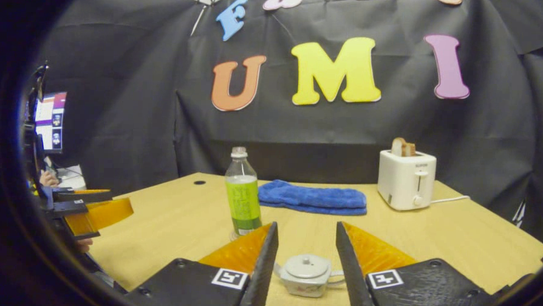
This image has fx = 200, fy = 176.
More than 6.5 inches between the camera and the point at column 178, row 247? yes
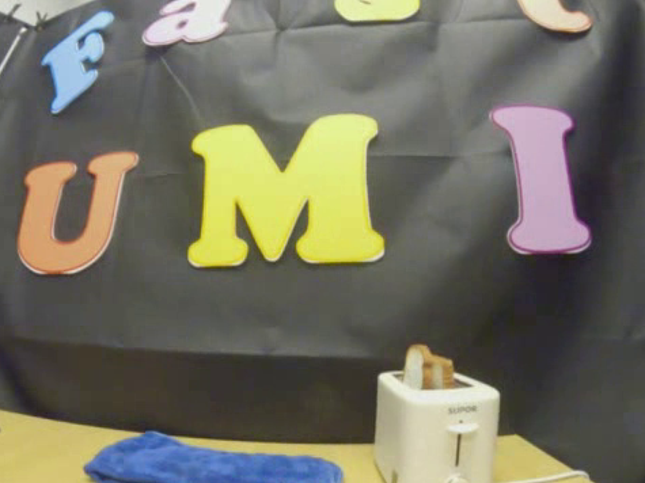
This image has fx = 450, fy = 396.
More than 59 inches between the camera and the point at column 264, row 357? no
